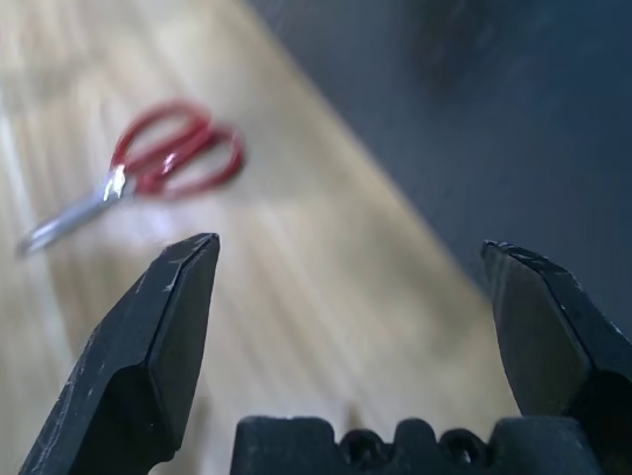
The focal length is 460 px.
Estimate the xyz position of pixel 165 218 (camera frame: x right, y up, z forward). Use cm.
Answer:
(-10.4, 1.4, 31.9)

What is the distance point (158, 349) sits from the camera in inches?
3.24

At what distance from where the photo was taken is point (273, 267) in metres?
0.303

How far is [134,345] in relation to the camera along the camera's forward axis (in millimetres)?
81

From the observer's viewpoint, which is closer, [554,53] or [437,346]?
[554,53]

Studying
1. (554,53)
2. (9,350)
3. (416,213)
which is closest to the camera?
(554,53)

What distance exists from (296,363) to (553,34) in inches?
8.09

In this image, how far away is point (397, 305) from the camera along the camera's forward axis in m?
0.292

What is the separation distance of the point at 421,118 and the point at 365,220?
0.081 metres

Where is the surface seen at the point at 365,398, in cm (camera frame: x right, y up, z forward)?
(2.7, -8.7, 25.5)

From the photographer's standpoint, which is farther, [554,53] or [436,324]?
[436,324]

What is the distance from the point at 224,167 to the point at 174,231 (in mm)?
64

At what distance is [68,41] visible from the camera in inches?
16.56

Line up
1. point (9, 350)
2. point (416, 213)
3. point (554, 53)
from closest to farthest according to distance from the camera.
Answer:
point (554, 53) < point (9, 350) < point (416, 213)

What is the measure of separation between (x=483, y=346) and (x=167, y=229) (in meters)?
0.215

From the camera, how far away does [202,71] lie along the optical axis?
0.414m

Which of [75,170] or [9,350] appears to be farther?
[75,170]

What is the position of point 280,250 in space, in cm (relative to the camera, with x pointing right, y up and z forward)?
(-2.4, -0.9, 31.0)

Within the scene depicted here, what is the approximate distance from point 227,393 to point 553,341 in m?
0.197

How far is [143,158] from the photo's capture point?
34.3 centimetres

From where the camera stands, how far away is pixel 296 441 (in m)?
0.061

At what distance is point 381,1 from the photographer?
0.917ft

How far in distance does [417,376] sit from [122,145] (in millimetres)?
268
